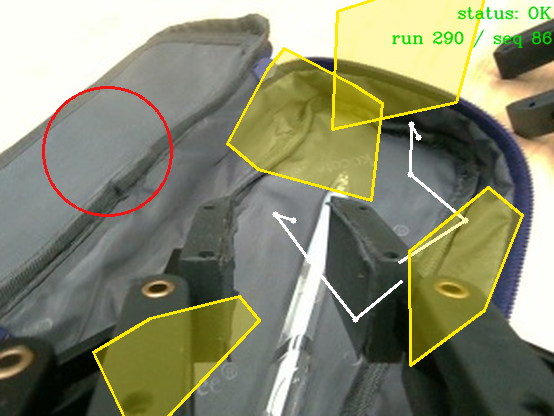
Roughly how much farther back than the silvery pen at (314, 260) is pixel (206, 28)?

46 millimetres

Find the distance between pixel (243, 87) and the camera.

183 millimetres

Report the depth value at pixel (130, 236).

150 millimetres

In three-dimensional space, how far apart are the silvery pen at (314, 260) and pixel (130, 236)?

80 millimetres

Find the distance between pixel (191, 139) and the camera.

167 millimetres

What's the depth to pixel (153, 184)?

155 millimetres

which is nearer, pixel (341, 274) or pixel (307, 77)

Pixel (341, 274)

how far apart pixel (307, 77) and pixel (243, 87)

37 millimetres

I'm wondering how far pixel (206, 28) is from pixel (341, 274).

181 millimetres

